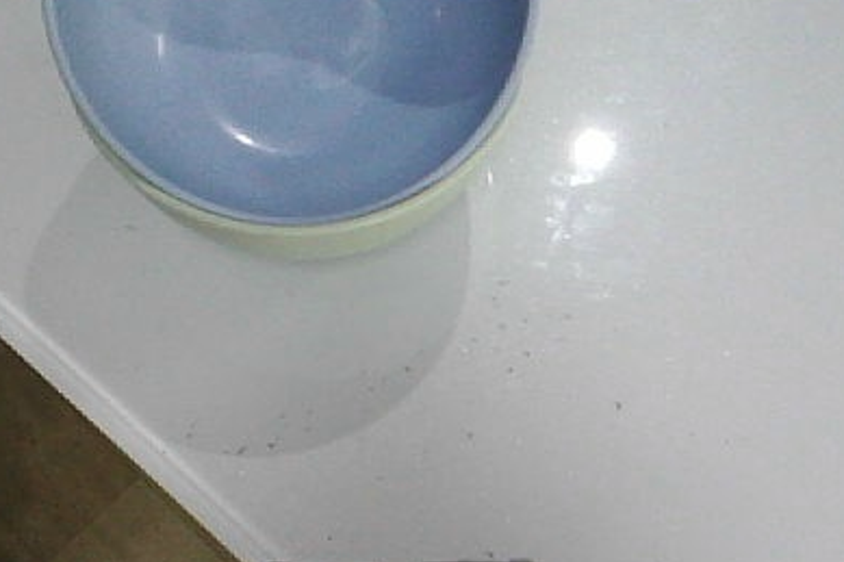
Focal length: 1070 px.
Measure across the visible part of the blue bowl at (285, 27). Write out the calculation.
Real size ≈ 12.7 cm
Opposite edges: (55, 49), (519, 49)
Apparent size = 519 - 55 = 464 px
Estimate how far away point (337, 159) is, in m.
0.339
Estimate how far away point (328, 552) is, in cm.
31.7
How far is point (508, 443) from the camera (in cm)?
32.8
